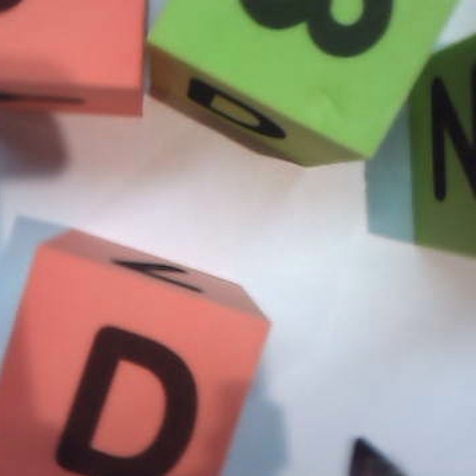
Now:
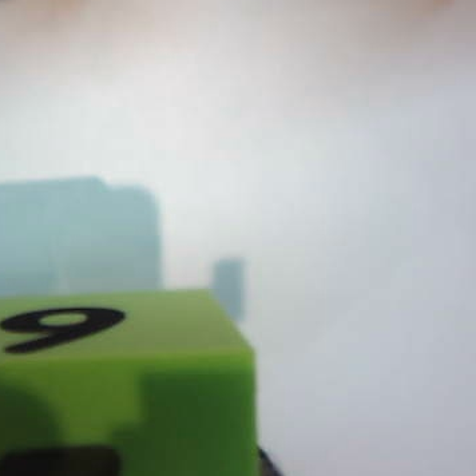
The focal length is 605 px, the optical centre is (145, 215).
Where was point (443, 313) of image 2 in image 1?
out of view
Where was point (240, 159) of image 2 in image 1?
out of view
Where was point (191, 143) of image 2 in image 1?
out of view
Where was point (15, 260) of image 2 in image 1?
out of view
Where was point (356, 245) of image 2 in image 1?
out of view
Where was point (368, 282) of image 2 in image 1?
out of view
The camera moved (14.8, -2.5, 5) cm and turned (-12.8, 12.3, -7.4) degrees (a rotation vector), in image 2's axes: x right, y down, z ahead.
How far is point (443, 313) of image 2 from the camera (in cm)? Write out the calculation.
Match in image 1: out of view, so can't triangulate
Depth ≈ 17.4 cm
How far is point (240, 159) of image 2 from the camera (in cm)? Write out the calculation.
Match in image 1: out of view, so can't triangulate
Depth ≈ 15.1 cm
